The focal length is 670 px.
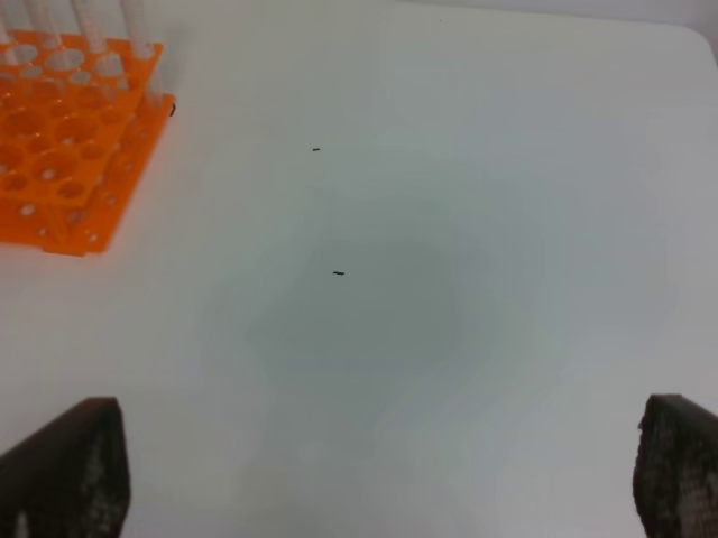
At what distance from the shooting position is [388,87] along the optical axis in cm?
59.9

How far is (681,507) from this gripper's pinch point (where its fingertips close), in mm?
48

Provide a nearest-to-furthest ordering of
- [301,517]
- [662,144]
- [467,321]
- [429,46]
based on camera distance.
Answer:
[301,517] < [467,321] < [662,144] < [429,46]

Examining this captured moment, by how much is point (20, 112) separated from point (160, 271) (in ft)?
0.485

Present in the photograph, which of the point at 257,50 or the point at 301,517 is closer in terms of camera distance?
the point at 301,517

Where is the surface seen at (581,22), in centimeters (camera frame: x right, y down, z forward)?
(22.1, -24.6, 67.0)

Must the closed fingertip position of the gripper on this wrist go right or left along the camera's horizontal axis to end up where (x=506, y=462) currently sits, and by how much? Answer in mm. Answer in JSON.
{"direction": "right", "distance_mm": 79}

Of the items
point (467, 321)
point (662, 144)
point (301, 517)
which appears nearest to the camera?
point (301, 517)

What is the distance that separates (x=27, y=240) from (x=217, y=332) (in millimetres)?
152

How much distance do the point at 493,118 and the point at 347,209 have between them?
0.538 ft

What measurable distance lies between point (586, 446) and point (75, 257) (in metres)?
0.351

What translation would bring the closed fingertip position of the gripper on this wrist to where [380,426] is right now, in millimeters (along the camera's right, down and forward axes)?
(10, 58, 273)

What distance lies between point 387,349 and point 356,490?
9.3 cm

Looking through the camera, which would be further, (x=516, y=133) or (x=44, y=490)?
(x=516, y=133)

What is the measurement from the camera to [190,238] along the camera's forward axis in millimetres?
482

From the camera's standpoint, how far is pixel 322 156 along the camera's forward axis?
54.0cm

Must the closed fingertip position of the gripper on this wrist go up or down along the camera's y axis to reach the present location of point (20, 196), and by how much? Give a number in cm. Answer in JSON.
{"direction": "up", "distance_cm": 7.9}

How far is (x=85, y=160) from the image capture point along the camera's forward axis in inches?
17.74

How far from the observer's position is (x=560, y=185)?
0.522 meters

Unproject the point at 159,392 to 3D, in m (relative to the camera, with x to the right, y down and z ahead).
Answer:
(-0.117, 0.071, 0.405)

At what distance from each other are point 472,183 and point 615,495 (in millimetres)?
249

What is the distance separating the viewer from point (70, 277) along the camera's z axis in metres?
0.459

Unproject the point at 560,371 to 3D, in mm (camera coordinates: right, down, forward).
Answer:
(126, 60, 418)

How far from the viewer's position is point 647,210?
50.7 cm

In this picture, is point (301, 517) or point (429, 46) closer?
point (301, 517)

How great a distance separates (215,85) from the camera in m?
0.597

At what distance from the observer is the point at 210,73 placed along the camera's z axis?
0.609 metres
